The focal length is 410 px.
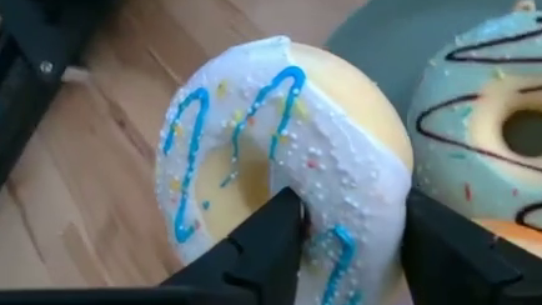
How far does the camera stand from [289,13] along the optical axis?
0.212m

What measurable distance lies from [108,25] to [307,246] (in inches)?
10.16

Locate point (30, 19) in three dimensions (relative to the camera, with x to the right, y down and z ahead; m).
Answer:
(-0.166, -0.093, 0.294)

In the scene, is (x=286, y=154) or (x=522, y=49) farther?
(x=522, y=49)

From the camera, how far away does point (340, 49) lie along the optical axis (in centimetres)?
17.6

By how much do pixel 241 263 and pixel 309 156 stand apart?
3.3 cm

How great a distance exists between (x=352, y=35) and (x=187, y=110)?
3.65 inches

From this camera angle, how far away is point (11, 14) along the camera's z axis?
0.304 metres

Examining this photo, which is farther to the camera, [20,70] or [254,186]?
[20,70]

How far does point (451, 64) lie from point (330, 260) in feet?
0.278

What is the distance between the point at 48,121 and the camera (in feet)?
1.070

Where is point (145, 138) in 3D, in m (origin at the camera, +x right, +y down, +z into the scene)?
(-0.078, -0.009, 0.265)

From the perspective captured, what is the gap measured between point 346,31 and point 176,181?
0.101 meters

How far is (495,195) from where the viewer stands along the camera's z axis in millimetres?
124

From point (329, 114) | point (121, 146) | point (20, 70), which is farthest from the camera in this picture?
point (20, 70)

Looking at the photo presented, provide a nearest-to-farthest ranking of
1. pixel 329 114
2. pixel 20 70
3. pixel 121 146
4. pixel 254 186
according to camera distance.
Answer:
pixel 329 114 → pixel 254 186 → pixel 121 146 → pixel 20 70

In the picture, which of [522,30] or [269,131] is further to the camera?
[522,30]

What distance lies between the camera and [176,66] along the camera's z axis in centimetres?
25.5

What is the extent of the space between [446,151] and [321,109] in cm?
6.6

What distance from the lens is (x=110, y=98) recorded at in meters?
0.287

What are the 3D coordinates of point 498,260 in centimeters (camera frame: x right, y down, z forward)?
(3.7, 1.7, 6.2)

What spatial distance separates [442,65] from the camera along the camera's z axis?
13.7cm

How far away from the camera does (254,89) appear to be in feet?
0.322
